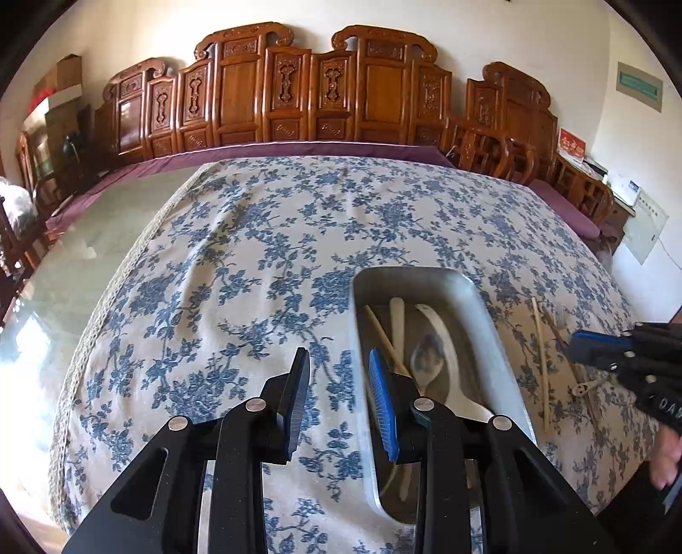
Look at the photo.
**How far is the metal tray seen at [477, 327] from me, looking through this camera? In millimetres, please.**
223

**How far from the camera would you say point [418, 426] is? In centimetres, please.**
7.2

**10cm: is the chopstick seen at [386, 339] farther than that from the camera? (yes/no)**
Yes.

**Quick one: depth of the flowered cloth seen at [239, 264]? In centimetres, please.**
31.0

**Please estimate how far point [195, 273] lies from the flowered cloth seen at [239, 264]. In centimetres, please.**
5.9

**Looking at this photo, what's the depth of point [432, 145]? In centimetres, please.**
113.4

